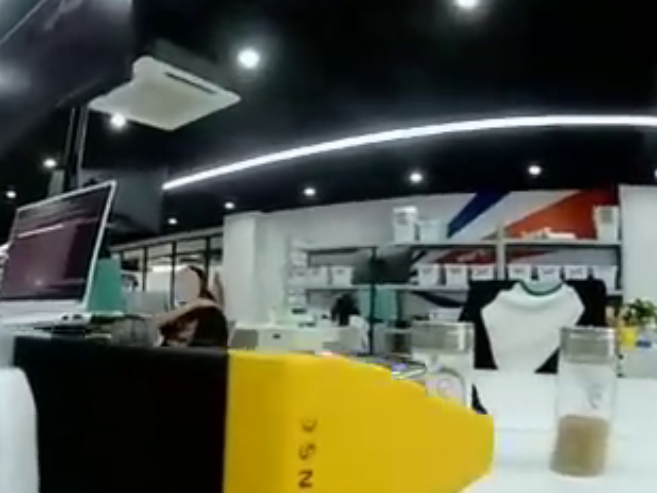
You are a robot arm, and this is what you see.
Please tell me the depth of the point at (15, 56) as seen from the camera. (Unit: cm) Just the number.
78.9
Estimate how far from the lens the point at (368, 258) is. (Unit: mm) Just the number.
4107
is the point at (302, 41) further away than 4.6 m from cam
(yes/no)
no
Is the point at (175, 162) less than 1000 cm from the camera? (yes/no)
yes
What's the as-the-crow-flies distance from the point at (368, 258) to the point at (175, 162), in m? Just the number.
2.640
